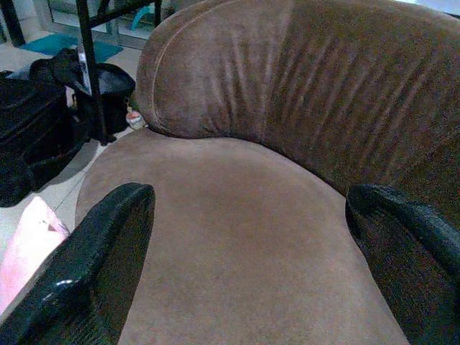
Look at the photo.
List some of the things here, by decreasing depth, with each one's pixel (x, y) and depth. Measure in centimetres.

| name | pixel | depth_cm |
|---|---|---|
| black bag | [39, 135] | 95.8 |
| black metal frame | [87, 23] | 90.3 |
| brown sofa chair | [262, 117] | 71.4 |
| pink cloth | [39, 232] | 50.8 |

